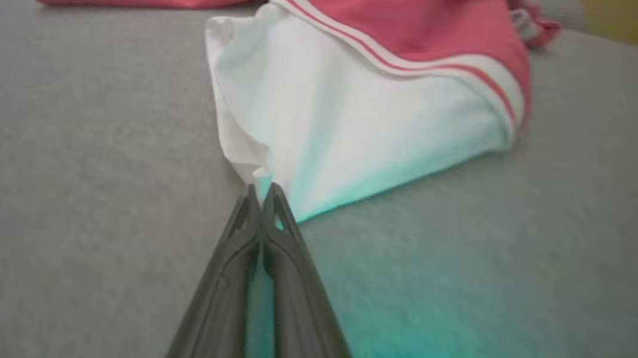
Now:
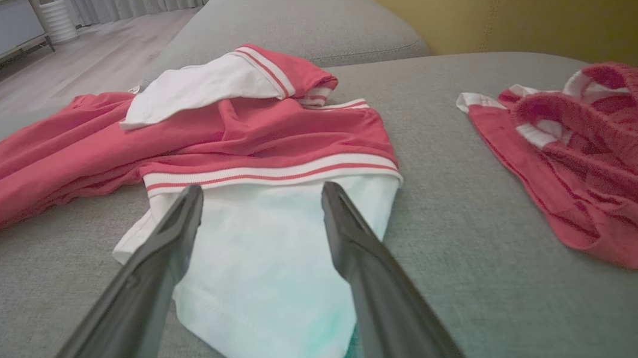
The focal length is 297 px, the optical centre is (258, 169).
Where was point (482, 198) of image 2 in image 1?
out of view
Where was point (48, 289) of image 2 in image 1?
[37, 211]
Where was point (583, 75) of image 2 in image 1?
out of view
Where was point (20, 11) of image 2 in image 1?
out of view
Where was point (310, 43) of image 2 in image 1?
out of view
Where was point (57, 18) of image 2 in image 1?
out of view
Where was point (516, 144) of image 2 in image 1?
out of view
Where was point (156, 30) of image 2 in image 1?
out of view
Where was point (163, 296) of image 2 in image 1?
on the gripper
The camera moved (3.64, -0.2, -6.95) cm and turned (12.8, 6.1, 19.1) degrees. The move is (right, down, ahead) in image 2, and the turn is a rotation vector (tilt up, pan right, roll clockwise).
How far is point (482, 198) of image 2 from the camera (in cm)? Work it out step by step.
Same point in image 1: out of view, so can't triangulate
Depth by eye ≈ 16.3 cm
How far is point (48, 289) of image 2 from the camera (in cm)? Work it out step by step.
Same point in image 1: (37, 211)
Lens distortion: small
With the camera's turn undone = (37, 211) rotated by (-12.8, -6.1, -19.1) degrees = (3, 381)
Parallax in y = 381 - 289 = 92 px
Pixels from centre = 381 - 169 = 212 px
Depth = (focal length * move down - pixels from centre * move ahead) / parallax = (297 * (-0.2) - 212 * (-6.95)) / 92 = (-59.4 - (-1473.4)) / 92 = 1414 / 92 = 15.4 cm
